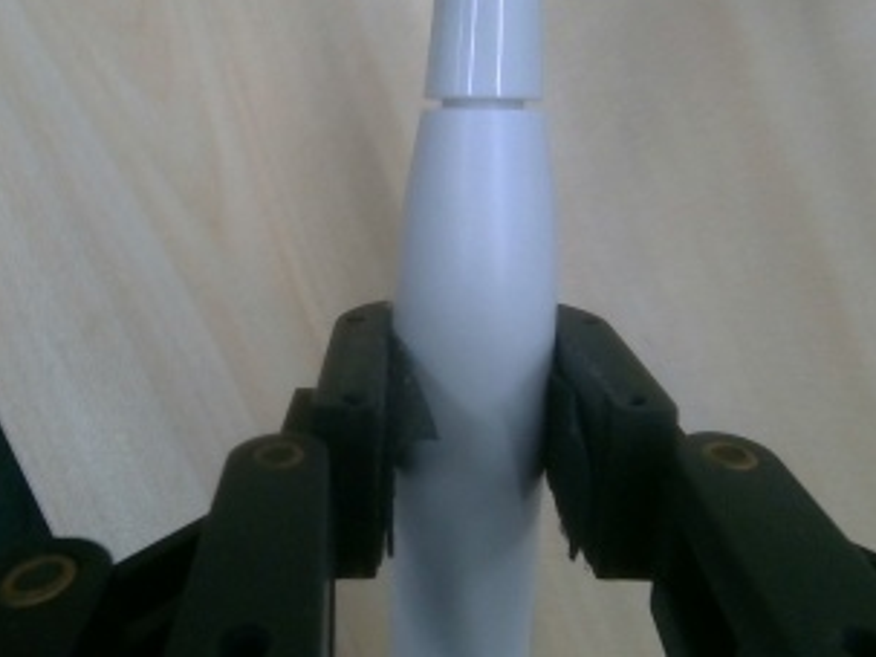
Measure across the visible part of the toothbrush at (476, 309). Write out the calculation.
Physical size ≈ 2.2 cm
Opposite edges: (394, 309), (553, 309)
Size in the image = 553 − 394 = 159 px
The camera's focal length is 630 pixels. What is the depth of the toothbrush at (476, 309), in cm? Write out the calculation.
Distance from the camera = focal length × physical size ÷ size in the image = 630 × 2.2 ÷ 159 = 8.7 cm
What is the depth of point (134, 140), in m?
0.14
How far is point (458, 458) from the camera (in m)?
0.09
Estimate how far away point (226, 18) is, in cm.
14.0
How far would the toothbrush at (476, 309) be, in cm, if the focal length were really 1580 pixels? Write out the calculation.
Distance from the camera = focal length × physical size ÷ size in the image = 1580 × 2.2 ÷ 159 = 21.9 cm
